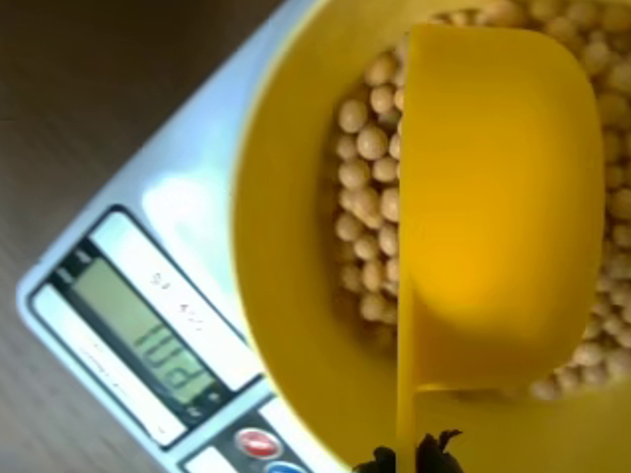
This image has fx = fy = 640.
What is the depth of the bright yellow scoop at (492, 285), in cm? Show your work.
Real span ≈ 3.2 cm
Endpoints: (399, 284), (593, 288)
Apparent span = √((593 - 399)² + (288 - 284)²) = 194 px
Distance from the camera = focal length × real span / apparent span = 640 × 3.2 / 194 = 10.6 cm
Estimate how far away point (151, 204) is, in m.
0.18
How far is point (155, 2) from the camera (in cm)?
19.1
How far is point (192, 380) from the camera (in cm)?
20.3
